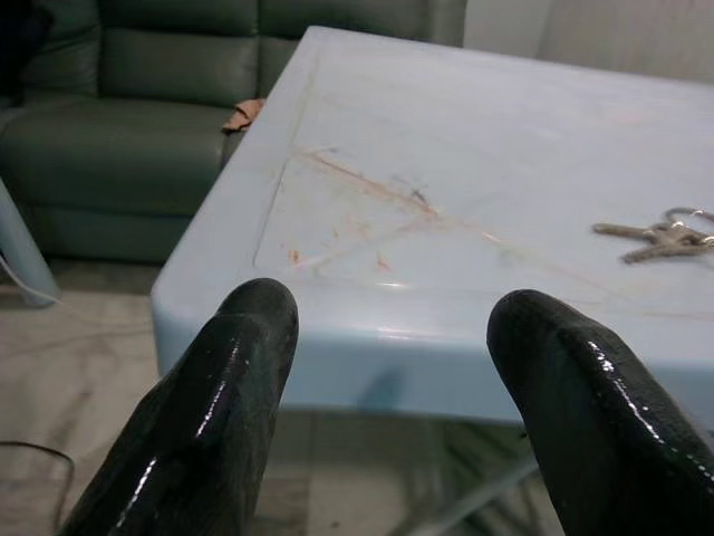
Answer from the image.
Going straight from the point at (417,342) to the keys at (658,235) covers 0.18 m.
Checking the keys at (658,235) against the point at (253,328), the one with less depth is the point at (253,328).
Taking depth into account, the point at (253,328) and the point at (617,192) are 0.32 m apart.
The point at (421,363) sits 0.17 m from the camera.
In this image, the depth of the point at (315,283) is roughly 0.19 m.
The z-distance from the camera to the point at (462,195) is 0.28 m.
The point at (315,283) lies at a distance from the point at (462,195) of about 0.13 m.
